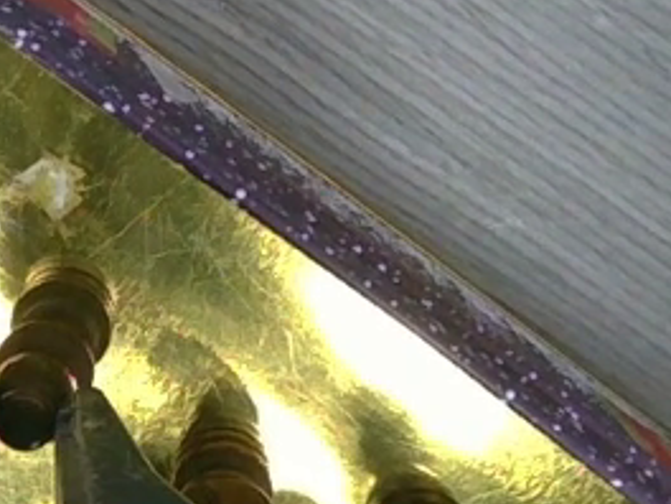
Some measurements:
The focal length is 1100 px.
From the viewpoint of this shot, is the spot at pixel 29,408 under 30 cm away? -> Yes
Depth of the spot at pixel 476,500 from the viewer, in cm? Answer in a sentence. -> The photo places the spot at pixel 476,500 at a depth of 19.9 cm.
What distance separates the spot at pixel 179,288 from the camera, in cm? Answer in a sentence. -> As far as I can tell, the spot at pixel 179,288 is 17.8 cm from the camera.
Tell me the distance from the viewpoint to the spot at pixel 105,182. I need it in cm. Answer in a sentence. -> The camera is separated from the spot at pixel 105,182 by 16.9 cm.
For this image, determine the depth of the spot at pixel 3,217. I need it in cm. Answer in a sentence. -> The z-distance from the camera to the spot at pixel 3,217 is 16.8 cm.
